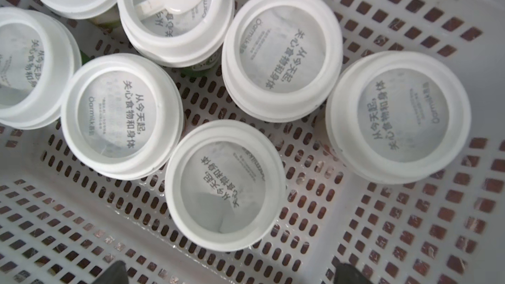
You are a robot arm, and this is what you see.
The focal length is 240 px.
To centre the basket at pixel (x=14, y=224) in a zoomed-in view, which direction should the image itself be dragged, right or left?
Right.

If a scanner read the photo column by column starting from the right, which would it reach first: the white lid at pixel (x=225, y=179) or the yogurt cup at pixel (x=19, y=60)?
The white lid.

Which direction, left or right, would a camera pan that heads away from the yogurt cup?
Right.

Where should a highlight box go to cover the basket at pixel (x=14, y=224), right or left?
Left.

